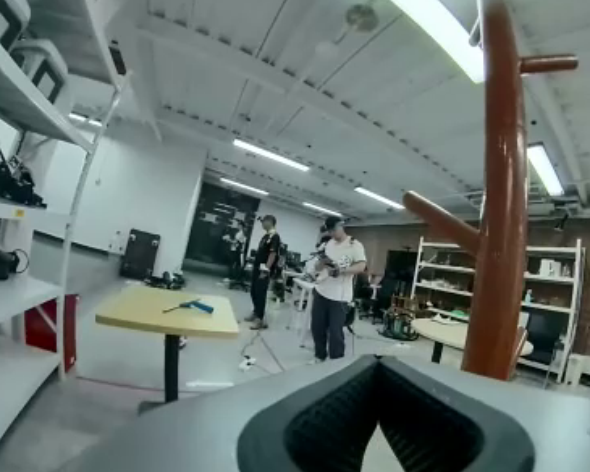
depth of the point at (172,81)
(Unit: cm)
295.5 cm
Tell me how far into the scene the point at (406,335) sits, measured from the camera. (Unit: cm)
360.9 cm
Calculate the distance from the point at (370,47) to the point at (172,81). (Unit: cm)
262.6 cm
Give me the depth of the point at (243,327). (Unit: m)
3.260 m
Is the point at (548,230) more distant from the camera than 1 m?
yes
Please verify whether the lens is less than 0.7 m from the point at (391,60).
no
